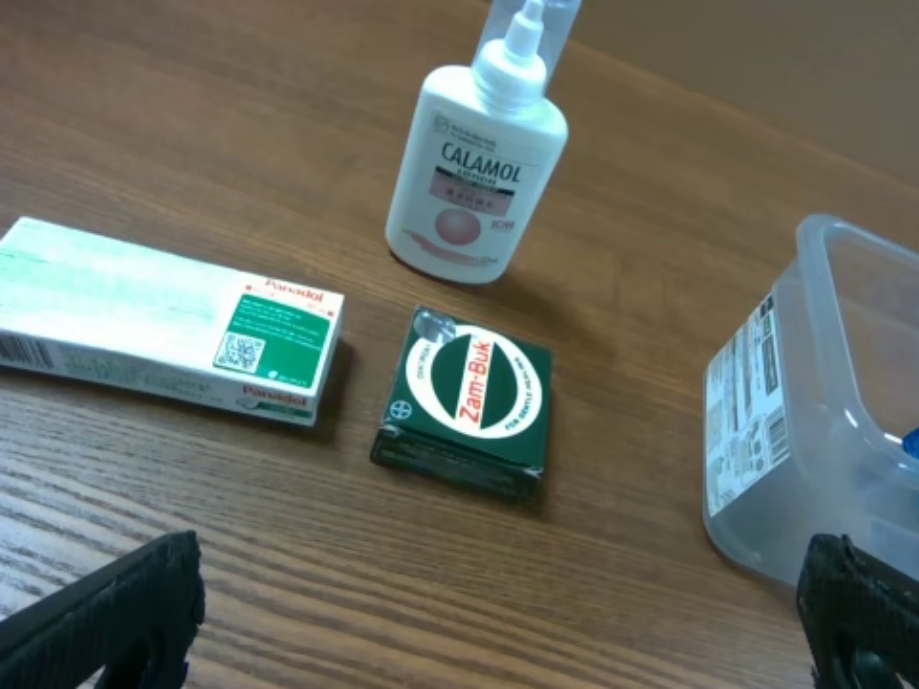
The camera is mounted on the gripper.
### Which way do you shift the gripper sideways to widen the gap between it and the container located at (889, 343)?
left

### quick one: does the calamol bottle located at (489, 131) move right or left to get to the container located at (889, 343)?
right

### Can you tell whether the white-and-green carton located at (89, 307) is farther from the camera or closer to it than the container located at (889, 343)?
closer

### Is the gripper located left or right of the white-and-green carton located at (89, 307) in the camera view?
right

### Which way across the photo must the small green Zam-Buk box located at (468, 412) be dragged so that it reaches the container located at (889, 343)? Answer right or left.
right

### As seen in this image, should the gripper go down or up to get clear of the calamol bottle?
down

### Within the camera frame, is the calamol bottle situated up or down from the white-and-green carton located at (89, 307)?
up

